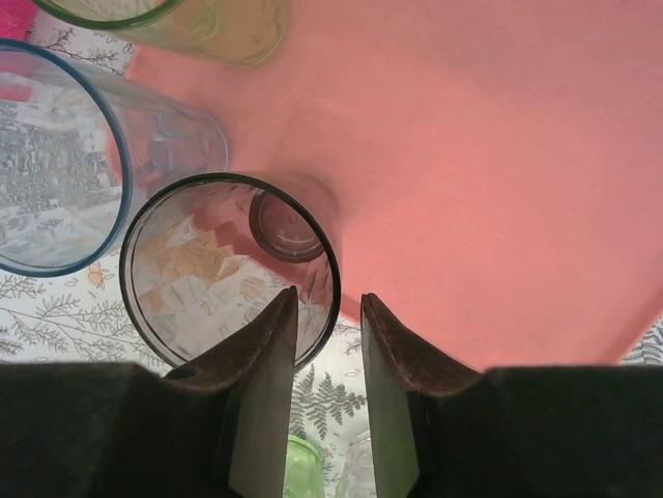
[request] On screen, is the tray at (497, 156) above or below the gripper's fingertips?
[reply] The tray at (497, 156) appears above the gripper's fingertips in the photo.
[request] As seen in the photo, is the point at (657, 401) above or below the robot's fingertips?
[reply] In the photo, the point at (657, 401) is below the robot's fingertips.
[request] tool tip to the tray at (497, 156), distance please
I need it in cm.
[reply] Distance is 17.3 cm.
